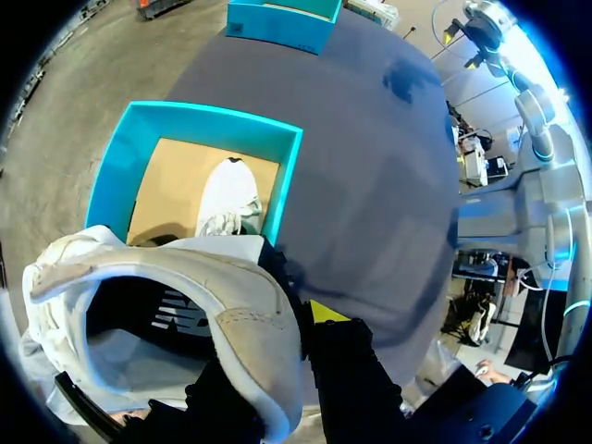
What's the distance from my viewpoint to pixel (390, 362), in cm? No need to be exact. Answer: 44
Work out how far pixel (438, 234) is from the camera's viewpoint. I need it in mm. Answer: 492
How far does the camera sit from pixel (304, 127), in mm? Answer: 401
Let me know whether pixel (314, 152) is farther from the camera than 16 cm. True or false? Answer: true
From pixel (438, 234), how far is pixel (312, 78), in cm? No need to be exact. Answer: 59
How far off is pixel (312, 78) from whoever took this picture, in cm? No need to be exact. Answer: 41
